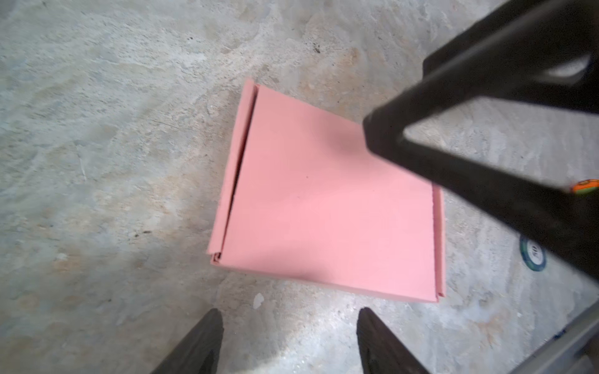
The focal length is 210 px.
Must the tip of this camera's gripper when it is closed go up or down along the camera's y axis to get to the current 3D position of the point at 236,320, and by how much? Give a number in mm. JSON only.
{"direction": "down", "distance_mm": 23}

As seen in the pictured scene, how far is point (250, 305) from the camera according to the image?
0.462 ft

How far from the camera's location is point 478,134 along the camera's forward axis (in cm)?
26.0

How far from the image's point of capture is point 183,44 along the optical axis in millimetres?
166

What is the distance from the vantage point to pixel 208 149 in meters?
0.155

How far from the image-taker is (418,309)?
7.10 inches

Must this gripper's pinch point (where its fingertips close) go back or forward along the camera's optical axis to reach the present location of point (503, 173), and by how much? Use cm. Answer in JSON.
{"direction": "back", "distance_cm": 3.1}

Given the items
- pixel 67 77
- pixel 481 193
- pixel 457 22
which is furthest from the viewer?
pixel 457 22

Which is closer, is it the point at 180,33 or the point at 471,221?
the point at 180,33

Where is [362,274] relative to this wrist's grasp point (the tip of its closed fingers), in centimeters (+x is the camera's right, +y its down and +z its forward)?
(4.4, -0.9, 3.0)

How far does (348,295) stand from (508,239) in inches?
8.52

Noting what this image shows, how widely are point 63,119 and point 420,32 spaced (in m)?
0.369

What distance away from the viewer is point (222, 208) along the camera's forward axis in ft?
0.353

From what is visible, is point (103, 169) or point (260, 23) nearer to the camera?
point (103, 169)

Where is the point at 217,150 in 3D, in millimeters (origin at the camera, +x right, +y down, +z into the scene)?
(-53, -34, 157)

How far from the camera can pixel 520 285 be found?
226 mm

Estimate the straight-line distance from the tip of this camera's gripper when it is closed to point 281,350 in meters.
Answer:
0.065

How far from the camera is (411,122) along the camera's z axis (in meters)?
0.069

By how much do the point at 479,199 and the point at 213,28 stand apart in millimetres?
215

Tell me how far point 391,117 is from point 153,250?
0.145 m

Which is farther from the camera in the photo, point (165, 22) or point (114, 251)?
point (165, 22)

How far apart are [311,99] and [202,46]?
0.098 metres

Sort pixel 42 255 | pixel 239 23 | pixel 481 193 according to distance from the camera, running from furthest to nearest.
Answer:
pixel 239 23
pixel 42 255
pixel 481 193

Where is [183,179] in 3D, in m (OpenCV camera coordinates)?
(-0.073, -0.013, 0.145)

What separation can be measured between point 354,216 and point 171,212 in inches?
4.68

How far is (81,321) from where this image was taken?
114 millimetres

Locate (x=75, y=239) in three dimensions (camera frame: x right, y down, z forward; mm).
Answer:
(-124, 21, 121)
